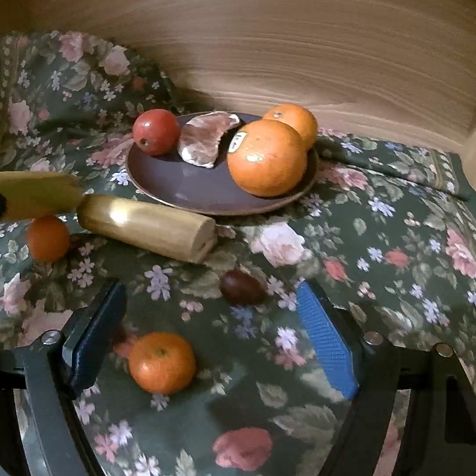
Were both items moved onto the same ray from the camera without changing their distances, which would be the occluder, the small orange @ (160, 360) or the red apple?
The small orange
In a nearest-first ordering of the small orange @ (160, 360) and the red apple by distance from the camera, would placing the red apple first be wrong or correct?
Wrong
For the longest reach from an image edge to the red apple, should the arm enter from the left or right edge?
Right
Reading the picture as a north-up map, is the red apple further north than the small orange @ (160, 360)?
Yes
